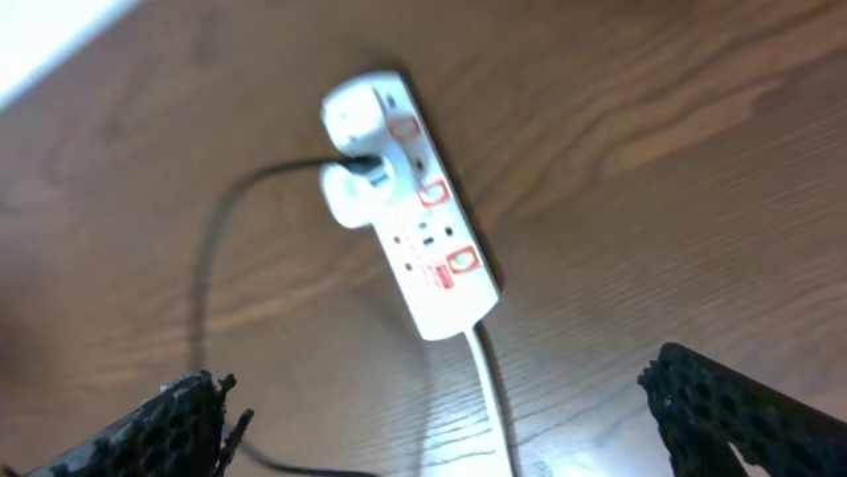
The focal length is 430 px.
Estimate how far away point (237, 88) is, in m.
0.40
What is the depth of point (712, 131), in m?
0.30
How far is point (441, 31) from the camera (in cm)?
34.4
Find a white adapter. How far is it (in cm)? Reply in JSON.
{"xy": [401, 199], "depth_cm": 30.4}
